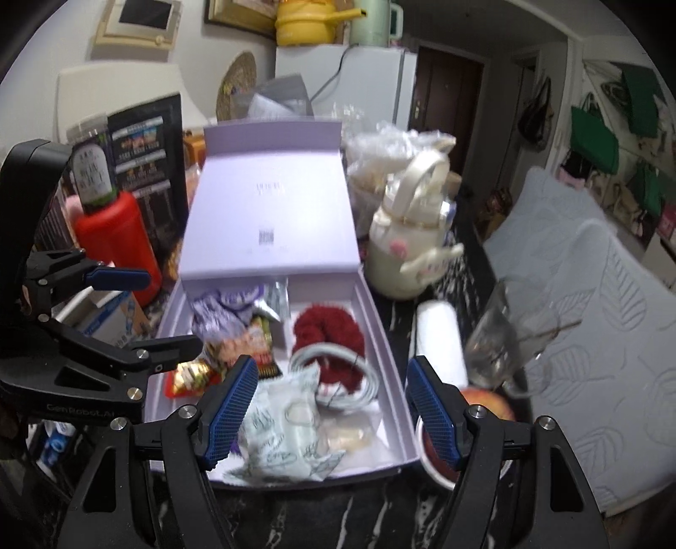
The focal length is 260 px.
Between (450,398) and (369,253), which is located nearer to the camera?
(450,398)

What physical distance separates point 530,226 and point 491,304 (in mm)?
605

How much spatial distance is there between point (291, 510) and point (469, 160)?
155.14 inches

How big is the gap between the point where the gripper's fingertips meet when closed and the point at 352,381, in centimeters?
10.0

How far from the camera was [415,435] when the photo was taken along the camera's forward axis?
16.9 cm

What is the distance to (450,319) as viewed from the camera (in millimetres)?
292

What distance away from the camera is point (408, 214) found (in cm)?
26.9

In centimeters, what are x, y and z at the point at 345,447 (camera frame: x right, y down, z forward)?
(1.2, 14.3, 20.2)

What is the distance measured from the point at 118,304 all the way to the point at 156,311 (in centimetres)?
7.8

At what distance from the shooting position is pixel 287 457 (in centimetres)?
13.0

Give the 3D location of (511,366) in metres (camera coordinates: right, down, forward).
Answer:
(0.181, 0.079, 0.210)

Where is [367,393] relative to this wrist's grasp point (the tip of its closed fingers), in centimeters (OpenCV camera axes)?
(2.9, 5.4, 8.2)

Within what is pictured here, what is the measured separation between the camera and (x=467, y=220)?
0.588 meters

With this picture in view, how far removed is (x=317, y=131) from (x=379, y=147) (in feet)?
0.327

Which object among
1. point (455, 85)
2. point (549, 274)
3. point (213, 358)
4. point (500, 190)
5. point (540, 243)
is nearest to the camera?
point (213, 358)

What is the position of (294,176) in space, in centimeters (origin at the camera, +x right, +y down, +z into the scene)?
(-5.5, -16.2, 35.0)

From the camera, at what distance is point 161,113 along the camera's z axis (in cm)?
24.9

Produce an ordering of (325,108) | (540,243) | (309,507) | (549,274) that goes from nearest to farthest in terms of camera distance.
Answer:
(309,507) < (549,274) < (540,243) < (325,108)

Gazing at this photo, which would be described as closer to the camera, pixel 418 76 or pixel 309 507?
pixel 309 507

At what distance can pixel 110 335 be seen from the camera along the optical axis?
0.717 feet

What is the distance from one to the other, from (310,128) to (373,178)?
12.9cm

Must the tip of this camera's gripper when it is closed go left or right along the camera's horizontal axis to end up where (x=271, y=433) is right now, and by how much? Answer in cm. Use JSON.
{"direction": "left", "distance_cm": 3.9}

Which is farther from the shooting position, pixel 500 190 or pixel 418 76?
pixel 418 76

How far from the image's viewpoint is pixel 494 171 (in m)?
2.374

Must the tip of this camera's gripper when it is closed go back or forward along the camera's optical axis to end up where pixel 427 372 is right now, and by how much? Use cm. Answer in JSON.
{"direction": "back", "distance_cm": 2.9}

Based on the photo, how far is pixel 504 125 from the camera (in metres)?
2.029

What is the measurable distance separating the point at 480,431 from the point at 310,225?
29.4 cm
